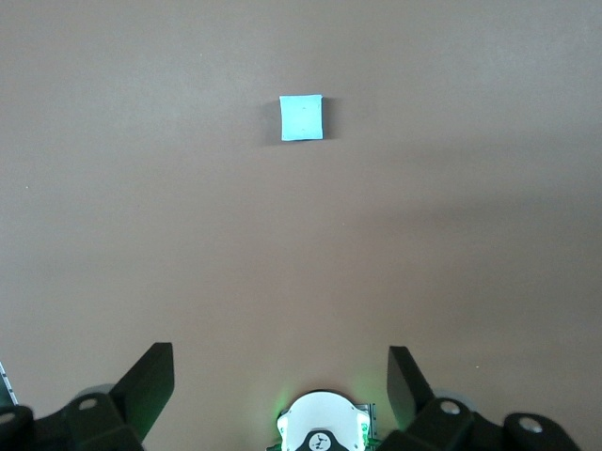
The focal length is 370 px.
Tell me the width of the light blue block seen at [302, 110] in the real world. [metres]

Probably around 0.055 metres.

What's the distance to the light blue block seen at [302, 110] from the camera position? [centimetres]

Roughly 51.2 centimetres from the viewpoint.

